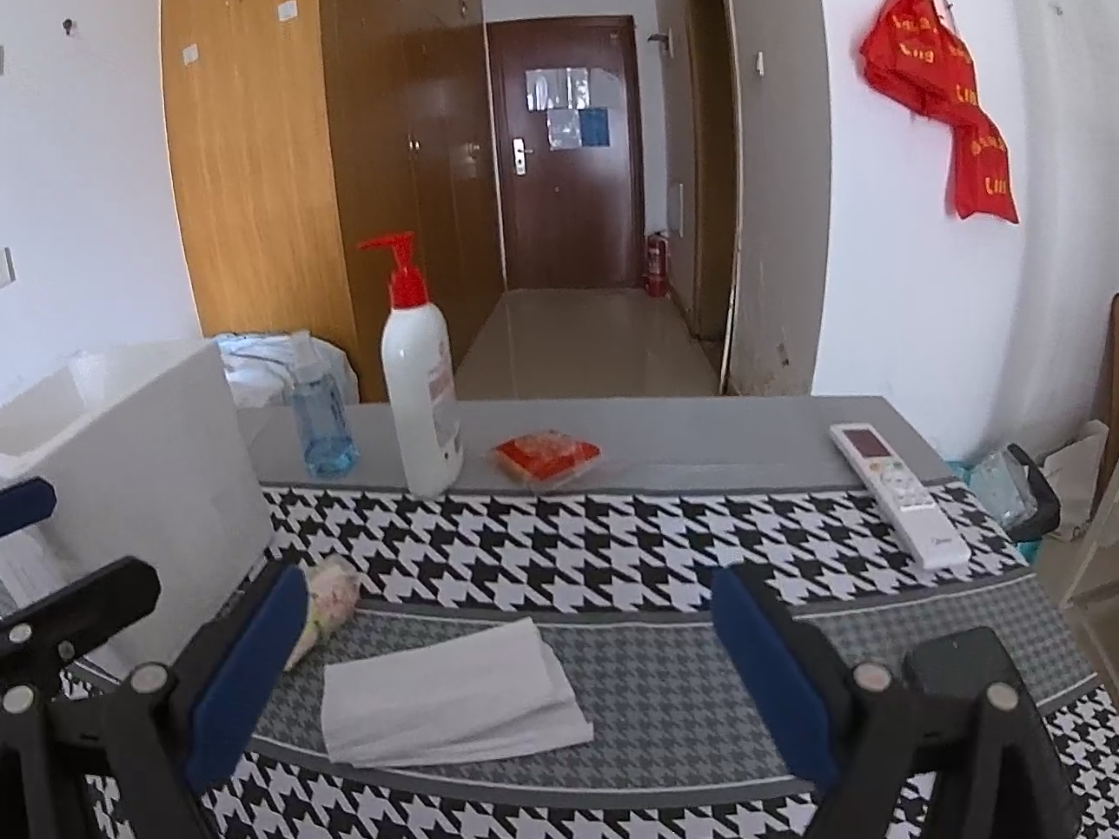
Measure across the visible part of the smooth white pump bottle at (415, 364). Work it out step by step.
Physical size ~ 5.0 cm
Opposite edges: (384, 371), (450, 358)
Apparent size = sqrt((450 - 384)**2 + (371 - 358)**2) = 67 px
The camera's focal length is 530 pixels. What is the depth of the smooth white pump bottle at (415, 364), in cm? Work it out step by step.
Distance = focal length * physical size / apparent size = 530 * 5.0 / 67 = 39.6 cm
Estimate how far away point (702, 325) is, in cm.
273.0
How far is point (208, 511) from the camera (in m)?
0.30
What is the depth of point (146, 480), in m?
0.25
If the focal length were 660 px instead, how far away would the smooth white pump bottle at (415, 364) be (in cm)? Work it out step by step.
Distance = focal length * physical size / apparent size = 660 * 5.0 / 67 = 49.3 cm
